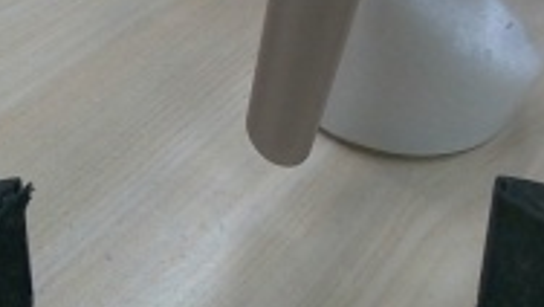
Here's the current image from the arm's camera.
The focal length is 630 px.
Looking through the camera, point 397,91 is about 0.170 meters away.
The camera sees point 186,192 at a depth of 0.171 meters.
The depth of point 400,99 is 0.172 meters.
